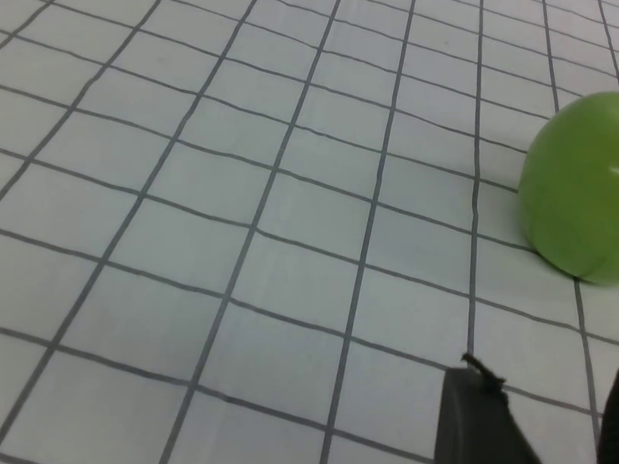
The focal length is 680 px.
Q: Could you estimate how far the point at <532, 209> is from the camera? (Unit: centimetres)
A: Somewhere near 30.3 cm.
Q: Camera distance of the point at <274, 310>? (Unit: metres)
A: Roughly 0.259 m.
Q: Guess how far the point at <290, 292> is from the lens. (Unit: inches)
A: It's about 10.5 in away.
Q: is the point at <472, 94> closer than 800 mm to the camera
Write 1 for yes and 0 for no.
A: 1
